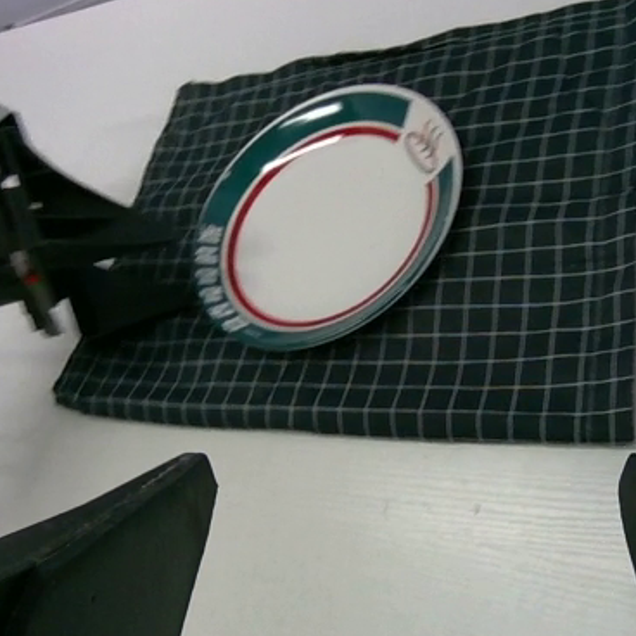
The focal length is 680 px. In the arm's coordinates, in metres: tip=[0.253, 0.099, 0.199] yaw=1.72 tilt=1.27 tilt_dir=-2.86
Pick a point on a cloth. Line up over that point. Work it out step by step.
Cloth: at (541, 287)
Spot straight below the gripper: (584, 567)
Offset right in the image ≈ -0.009 m
Offset up in the image ≈ 0.150 m
Image right, in the arm's axes = (cos(yaw), sin(yaw)) = (cos(1.72), sin(1.72)) = (-0.149, 0.989)
Image up, in the arm's axes = (-sin(yaw), cos(yaw)) = (-0.989, -0.149)
Move = offset right × image right + offset up × image up = -0.009 × (-0.149, 0.989) + 0.150 × (-0.989, -0.149) = (-0.147, -0.031) m
Target = tip + move = (0.253, 0.099) + (-0.147, -0.031) = (0.106, 0.068) m
Distance to move = √((-0.147)² + (-0.031)²) = 0.150 m
Already lined up (within 0.02 m)? 0.150 ≥ 0.02, so no
